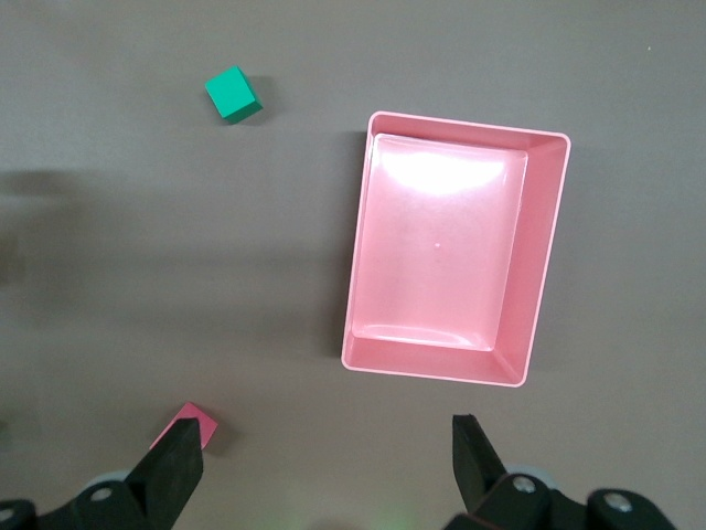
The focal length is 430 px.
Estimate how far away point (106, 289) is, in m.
0.648
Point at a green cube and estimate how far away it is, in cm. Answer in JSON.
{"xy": [236, 102], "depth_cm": 55.3}
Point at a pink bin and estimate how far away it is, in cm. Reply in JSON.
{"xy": [459, 198], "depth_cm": 61.6}
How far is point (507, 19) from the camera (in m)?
0.571
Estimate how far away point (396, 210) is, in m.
0.621
